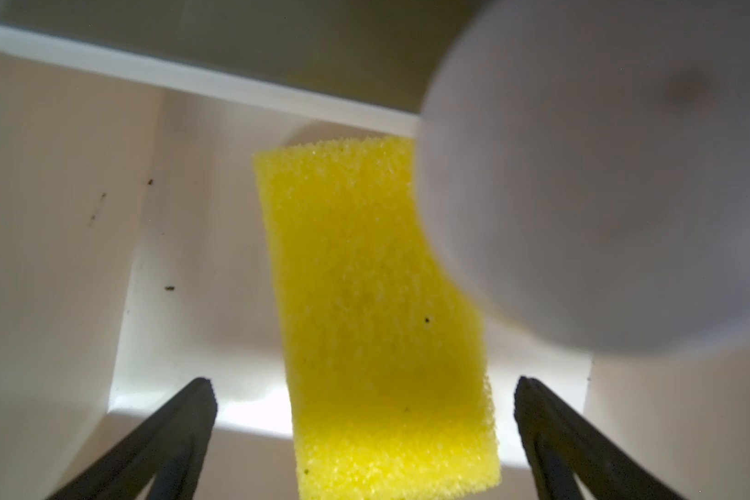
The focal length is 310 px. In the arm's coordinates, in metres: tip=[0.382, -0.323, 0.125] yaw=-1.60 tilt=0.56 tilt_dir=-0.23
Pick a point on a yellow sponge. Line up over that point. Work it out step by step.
Yellow sponge: pixel (380, 326)
Spot straight below the gripper: (366, 387)
Offset right in the picture ≈ 0.004 m
Offset up in the picture ≈ 0.018 m
Picture right, in the arm's axes = (cos(yaw), sin(yaw)) = (cos(-1.60), sin(-1.60)) = (-0.029, -1.000)
Picture up, in the arm's axes = (-sin(yaw), cos(yaw)) = (1.000, -0.029)
Move = offset right × picture right + offset up × picture up = 0.004 × (-0.029, -1.000) + 0.018 × (1.000, -0.029) = (0.018, -0.005) m
Target = tip + move = (0.382, -0.323) + (0.018, -0.005) = (0.400, -0.328) m
Distance to move = √(0.018² + (-0.005)²) = 0.019 m
Already lined up (within 0.02 m)? 0.019 < 0.02, so yes
